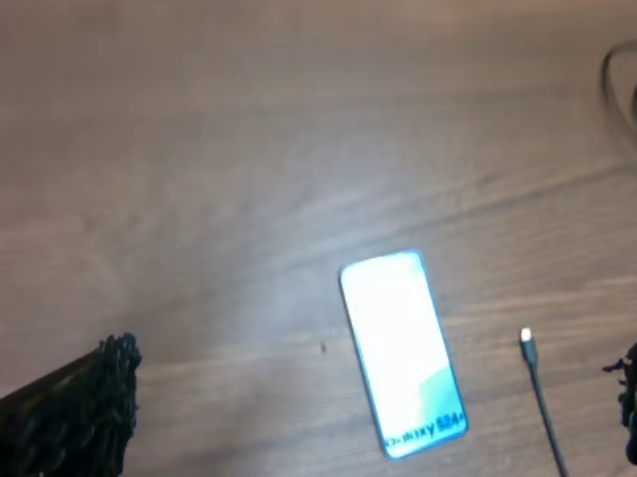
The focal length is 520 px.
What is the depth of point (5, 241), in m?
0.39
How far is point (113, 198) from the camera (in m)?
0.41
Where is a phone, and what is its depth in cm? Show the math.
Location: (417, 403)
Edge pixels: (361, 365), (443, 342)
Apparent size = √((443 - 361)² + (365 - 342)²) = 85 px
Physical size ≈ 7.4 cm
Distance from the camera = focal length × physical size / apparent size = 520 × 7.4 / 85 = 45.3 cm
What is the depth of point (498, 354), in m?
0.46
